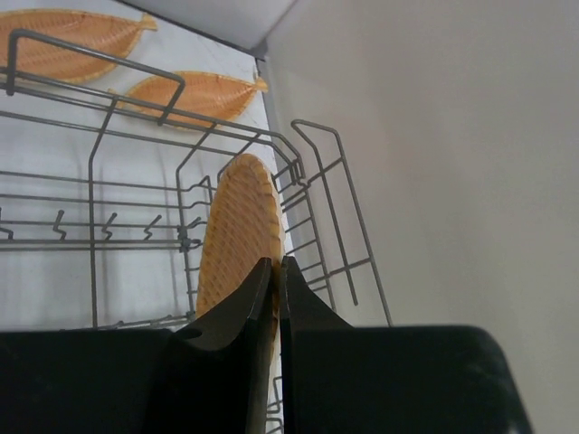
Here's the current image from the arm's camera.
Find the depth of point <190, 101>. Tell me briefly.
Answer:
The picture puts point <190, 101> at a depth of 58.6 centimetres.
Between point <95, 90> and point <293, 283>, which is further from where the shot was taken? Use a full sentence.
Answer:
Seen from the camera, of point <293, 283> and point <95, 90> the further one is point <95, 90>.
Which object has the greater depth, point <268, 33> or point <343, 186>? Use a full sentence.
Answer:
In terms of distance to the camera, between point <268, 33> and point <343, 186> the larger belongs to point <268, 33>.
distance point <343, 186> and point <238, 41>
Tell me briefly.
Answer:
The distance from point <343, 186> to point <238, 41> is 46.7 centimetres.
